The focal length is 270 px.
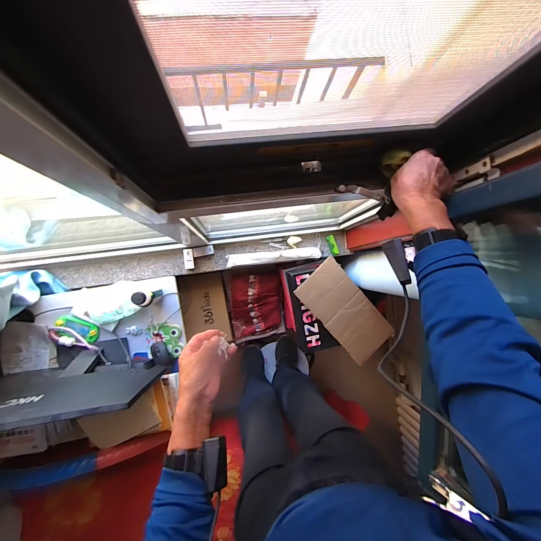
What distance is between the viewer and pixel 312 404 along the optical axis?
0.80 m

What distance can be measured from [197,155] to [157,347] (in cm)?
76.8

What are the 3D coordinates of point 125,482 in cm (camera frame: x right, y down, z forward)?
(-66.3, 97.0, 126.0)

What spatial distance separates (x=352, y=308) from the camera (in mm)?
1006

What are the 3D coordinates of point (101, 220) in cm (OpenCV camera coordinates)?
(-63.4, -18.9, 103.3)

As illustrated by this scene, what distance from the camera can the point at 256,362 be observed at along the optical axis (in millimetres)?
1291

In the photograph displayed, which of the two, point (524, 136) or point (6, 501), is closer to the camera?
point (524, 136)

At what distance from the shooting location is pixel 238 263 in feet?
3.38

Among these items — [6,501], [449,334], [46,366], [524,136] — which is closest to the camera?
[449,334]

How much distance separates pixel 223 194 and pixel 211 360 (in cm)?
30.2

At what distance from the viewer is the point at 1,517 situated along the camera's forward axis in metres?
1.14

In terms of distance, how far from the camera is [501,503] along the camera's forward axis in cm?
17.2

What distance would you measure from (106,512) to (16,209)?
1320 millimetres

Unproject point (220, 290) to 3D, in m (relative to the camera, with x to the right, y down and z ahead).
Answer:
(-0.214, 0.087, 1.185)

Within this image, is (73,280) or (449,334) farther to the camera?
(73,280)

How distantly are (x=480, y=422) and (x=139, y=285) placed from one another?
39.00 inches

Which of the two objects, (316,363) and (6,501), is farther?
(316,363)

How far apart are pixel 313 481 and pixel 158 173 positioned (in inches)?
21.92

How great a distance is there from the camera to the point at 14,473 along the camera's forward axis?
88.9cm

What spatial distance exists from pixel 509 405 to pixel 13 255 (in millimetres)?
1313

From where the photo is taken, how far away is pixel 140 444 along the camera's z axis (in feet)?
2.94

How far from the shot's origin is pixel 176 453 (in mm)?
425

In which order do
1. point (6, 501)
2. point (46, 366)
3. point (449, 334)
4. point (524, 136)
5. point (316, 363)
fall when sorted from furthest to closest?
point (316, 363) > point (6, 501) > point (46, 366) > point (524, 136) > point (449, 334)
